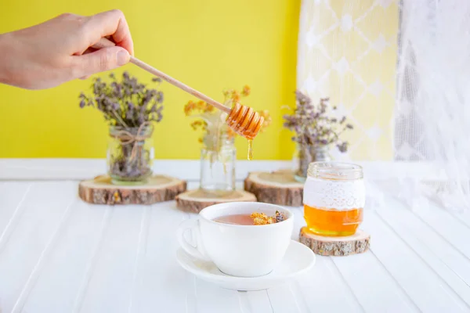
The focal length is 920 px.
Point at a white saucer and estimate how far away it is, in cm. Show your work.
Location: (272, 279)
Endpoints: (184, 268), (314, 264)
Span in the image = √((314 − 184)² + (268 − 264)²) = 130 px
Real span ≈ 13.4 cm
Depth = focal length × real span / span in the image = 920 × 13.4 / 130 = 94.8 cm
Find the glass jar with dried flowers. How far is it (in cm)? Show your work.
Location: (128, 125)
Endpoints: (123, 73), (135, 184)
Span in the image = √((135 − 123)² + (184 − 73)²) = 112 px
Real span ≈ 15.7 cm
Depth = focal length × real span / span in the image = 920 × 15.7 / 112 = 129.0 cm
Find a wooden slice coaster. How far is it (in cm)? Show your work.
Location: (131, 192)
Endpoints: (78, 192), (186, 188)
Span in the image = √((186 − 78)² + (192 − 188)²) = 108 px
Real span ≈ 14.9 cm
Depth = focal length × real span / span in the image = 920 × 14.9 / 108 = 126.9 cm
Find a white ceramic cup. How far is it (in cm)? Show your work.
Location: (239, 239)
Endpoints: (178, 236), (290, 241)
Span in the image = √((290 − 178)² + (241 − 236)²) = 112 px
Real span ≈ 11.3 cm
Depth = focal length × real span / span in the image = 920 × 11.3 / 112 = 92.8 cm
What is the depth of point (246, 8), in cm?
146.2
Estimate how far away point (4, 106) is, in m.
1.457
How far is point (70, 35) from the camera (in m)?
0.936
